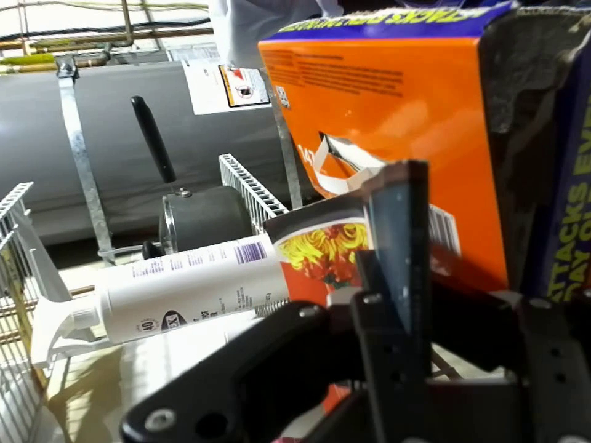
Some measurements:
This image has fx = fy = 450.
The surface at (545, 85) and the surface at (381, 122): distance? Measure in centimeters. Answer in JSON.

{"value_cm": 8.4}

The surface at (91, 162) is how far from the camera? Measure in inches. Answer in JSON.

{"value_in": 45.1}

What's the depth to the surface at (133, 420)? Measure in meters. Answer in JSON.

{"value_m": 0.084}

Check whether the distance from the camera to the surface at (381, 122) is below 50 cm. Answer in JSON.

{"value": true}

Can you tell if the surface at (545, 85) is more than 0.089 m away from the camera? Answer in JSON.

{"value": true}

